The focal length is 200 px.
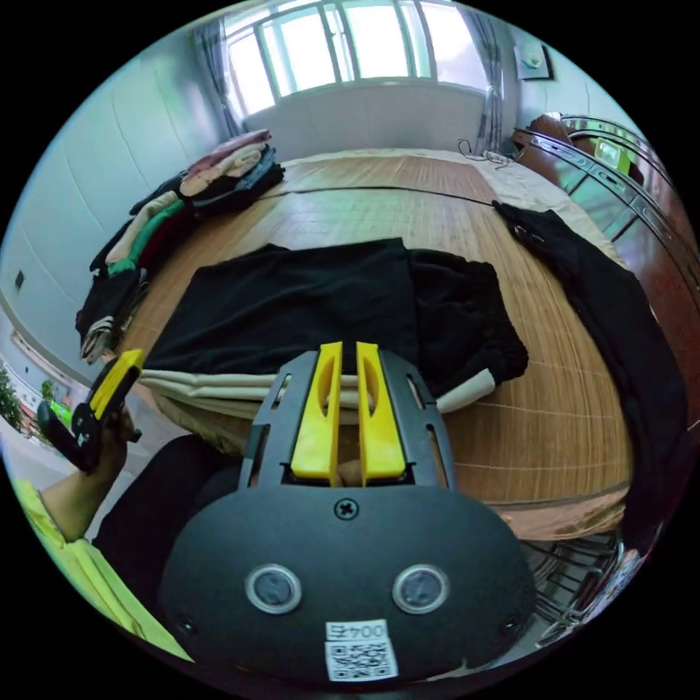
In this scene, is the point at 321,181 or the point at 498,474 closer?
the point at 498,474

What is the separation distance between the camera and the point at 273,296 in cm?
29.2

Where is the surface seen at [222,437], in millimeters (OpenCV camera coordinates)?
(-175, 107, 226)

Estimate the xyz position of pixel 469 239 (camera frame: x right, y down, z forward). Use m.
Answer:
(0.242, -0.243, 0.344)

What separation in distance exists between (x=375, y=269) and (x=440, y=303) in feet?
0.379

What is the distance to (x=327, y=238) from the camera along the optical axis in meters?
0.389

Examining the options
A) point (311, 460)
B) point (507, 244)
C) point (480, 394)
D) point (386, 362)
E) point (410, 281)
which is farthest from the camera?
point (507, 244)

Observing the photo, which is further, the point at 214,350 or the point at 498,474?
the point at 214,350

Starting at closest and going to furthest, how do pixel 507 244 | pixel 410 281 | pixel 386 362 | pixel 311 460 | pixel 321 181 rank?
pixel 311 460 → pixel 386 362 → pixel 410 281 → pixel 507 244 → pixel 321 181

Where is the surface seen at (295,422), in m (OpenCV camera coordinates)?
(-0.022, 0.025, 0.073)

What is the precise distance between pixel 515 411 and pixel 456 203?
22.04 inches

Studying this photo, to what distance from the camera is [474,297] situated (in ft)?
0.687

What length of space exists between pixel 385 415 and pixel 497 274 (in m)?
0.364

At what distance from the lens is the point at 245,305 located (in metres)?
0.302

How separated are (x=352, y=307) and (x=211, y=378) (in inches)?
8.35

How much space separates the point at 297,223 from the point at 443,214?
0.371 meters

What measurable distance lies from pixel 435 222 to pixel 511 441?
0.452 meters

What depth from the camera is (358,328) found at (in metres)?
0.244

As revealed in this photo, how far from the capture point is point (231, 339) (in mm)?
274

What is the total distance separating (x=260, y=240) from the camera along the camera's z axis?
1.435 feet

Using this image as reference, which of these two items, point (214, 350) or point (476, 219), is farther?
point (476, 219)

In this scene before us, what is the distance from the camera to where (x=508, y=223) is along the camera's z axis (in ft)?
1.164

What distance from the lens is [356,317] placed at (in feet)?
0.821
